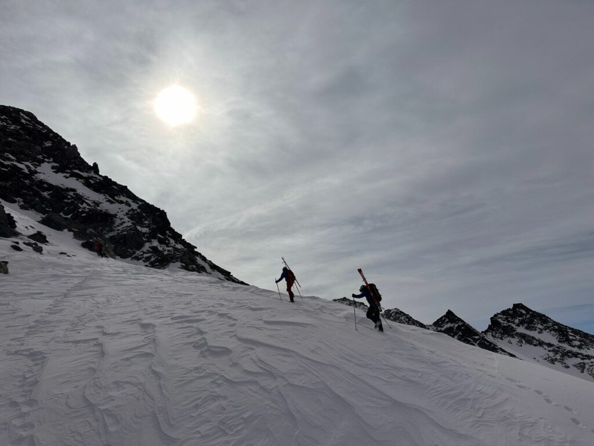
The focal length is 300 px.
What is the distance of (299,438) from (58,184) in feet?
250

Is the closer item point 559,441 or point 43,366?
point 559,441

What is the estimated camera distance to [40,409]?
5.16m

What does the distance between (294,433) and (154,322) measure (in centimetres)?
702

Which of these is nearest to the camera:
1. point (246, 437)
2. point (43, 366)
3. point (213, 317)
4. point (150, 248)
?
point (246, 437)

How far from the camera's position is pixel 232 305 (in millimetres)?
12641

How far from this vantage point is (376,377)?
670cm

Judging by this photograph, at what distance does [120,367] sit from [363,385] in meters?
5.28

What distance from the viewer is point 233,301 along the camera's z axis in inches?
539

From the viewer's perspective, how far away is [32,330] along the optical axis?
897 centimetres

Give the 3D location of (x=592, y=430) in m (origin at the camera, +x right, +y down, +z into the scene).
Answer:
(5.33, 3.74, 5.36)

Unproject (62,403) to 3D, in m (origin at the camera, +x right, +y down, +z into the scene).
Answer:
(-4.16, 3.21, 5.29)

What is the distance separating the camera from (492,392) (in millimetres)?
6609

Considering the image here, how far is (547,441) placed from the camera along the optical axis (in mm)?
4934

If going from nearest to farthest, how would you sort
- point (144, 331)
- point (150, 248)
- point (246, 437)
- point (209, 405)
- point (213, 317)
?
1. point (246, 437)
2. point (209, 405)
3. point (144, 331)
4. point (213, 317)
5. point (150, 248)

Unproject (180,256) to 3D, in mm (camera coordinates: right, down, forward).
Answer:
(-20938, 6109, 53500)

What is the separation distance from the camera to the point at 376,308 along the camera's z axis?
439 inches

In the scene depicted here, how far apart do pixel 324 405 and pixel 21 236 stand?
106 feet

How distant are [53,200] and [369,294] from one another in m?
64.4

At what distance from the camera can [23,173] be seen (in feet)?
185

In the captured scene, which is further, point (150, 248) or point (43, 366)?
point (150, 248)

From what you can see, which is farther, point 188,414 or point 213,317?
point 213,317

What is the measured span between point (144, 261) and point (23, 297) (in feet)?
132
